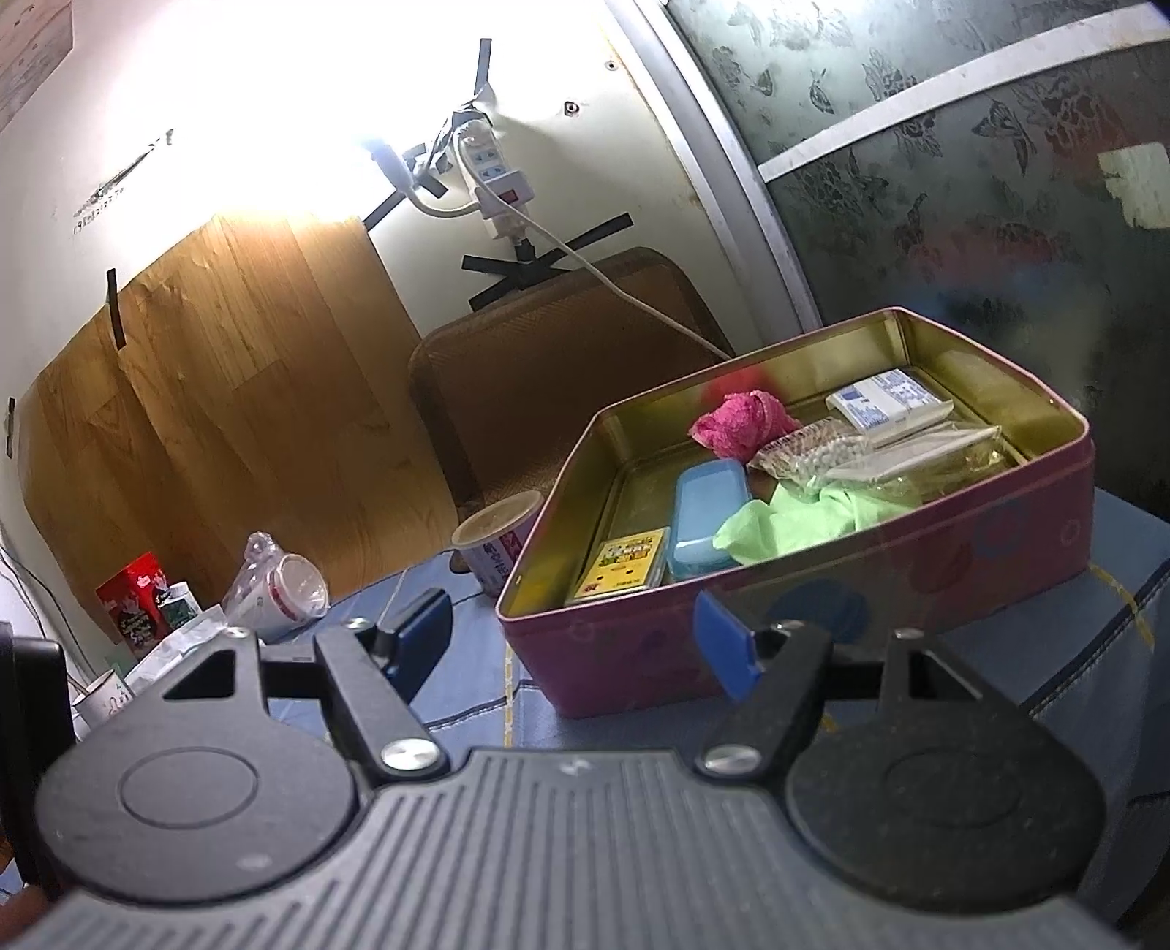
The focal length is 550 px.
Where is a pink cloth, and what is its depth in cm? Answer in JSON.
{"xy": [739, 424], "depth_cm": 38.7}
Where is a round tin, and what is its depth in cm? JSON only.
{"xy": [494, 541], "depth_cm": 41.3}
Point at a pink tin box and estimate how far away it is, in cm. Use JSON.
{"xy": [842, 585], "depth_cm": 19.3}
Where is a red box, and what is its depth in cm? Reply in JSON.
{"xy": [136, 596], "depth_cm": 53.9}
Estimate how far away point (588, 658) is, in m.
0.24
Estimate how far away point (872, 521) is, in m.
0.24
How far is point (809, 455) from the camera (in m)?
0.33
